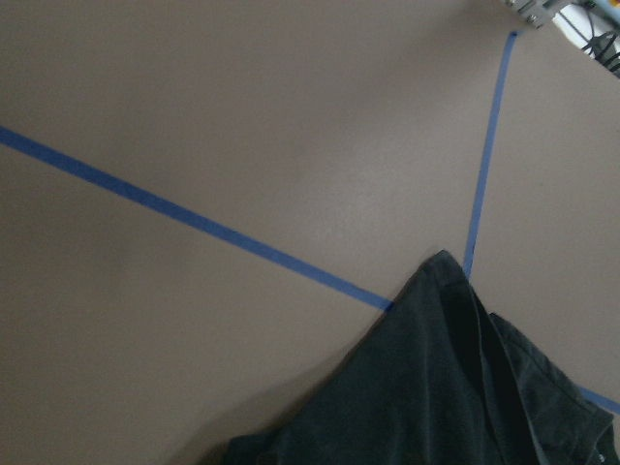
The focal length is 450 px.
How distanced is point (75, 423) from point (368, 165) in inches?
10.66

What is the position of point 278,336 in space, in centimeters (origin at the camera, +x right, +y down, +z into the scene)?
(-2.2, 7.0, 31.0)

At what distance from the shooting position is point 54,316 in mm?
259

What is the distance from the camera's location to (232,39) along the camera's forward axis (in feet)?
1.132

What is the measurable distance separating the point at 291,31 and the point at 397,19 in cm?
11.5

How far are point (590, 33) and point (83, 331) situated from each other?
84.4cm

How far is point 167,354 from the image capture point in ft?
0.916

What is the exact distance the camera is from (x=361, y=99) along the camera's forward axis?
0.382m

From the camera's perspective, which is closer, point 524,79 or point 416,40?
point 416,40

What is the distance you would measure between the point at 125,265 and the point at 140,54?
5.84 inches

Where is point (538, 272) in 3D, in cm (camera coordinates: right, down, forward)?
(21.6, 3.6, 42.8)

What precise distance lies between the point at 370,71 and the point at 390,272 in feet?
0.579

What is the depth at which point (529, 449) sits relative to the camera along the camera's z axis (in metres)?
0.371

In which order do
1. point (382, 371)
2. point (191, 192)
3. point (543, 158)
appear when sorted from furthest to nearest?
point (543, 158), point (382, 371), point (191, 192)

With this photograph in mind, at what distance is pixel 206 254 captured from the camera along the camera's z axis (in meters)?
0.302

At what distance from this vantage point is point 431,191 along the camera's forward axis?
393 millimetres

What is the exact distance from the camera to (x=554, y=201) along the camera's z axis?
18.04 inches

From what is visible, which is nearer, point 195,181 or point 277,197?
point 195,181

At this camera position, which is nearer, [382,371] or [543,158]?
[382,371]

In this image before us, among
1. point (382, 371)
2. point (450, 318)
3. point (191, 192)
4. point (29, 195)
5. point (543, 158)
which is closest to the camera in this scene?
point (29, 195)

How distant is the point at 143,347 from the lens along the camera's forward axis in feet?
0.901

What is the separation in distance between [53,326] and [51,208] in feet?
0.230

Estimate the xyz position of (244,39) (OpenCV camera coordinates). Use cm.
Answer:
(-5.1, -15.2, 34.9)
